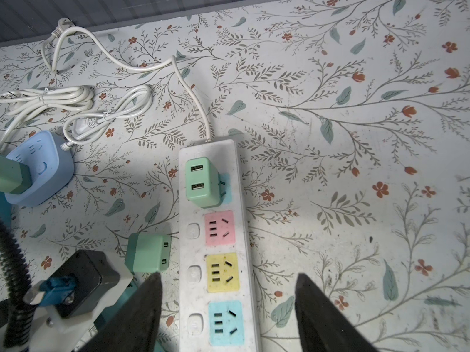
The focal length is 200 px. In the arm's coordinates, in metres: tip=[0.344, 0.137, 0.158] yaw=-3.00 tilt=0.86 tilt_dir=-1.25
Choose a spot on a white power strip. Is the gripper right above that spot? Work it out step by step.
White power strip: pixel (218, 316)
Going straight down, the gripper lands at: (249, 268)
Error right in the picture ≈ -0.032 m
Error up in the picture ≈ -0.041 m
Picture right, in the arm's axes = (cos(yaw), sin(yaw)) = (cos(-3.00), sin(-3.00)) = (-0.990, -0.141)
Picture up, in the arm's axes = (-sin(yaw), cos(yaw)) = (0.141, -0.990)
Move = error right × picture right + error up × picture up = -0.032 × (-0.990, -0.141) + (-0.041) × (0.141, -0.990) = (0.026, 0.045) m
Target = tip + move = (0.344, 0.137) + (0.026, 0.045) = (0.370, 0.182) m
Length of the move = √(0.026² + 0.045²) = 0.052 m
Lined up (within 0.02 m)? 0.052 ≥ 0.02, so no
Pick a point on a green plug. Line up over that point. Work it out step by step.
Green plug: pixel (2, 175)
Going straight down, the gripper lands at: (249, 268)
Error right in the picture ≈ -0.319 m
Error up in the picture ≈ 0.104 m
Picture right, in the arm's axes = (cos(yaw), sin(yaw)) = (cos(-3.00), sin(-3.00)) = (-0.990, -0.141)
Picture up, in the arm's axes = (-sin(yaw), cos(yaw)) = (0.141, -0.990)
Move = error right × picture right + error up × picture up = -0.319 × (-0.990, -0.141) + 0.104 × (0.141, -0.990) = (0.330, -0.058) m
Target = tip + move = (0.344, 0.137) + (0.330, -0.058) = (0.674, 0.079) m
Length of the move = √(0.330² + (-0.058)²) = 0.335 m
Lined up to begin with (within 0.02 m)? 0.335 ≥ 0.02, so no
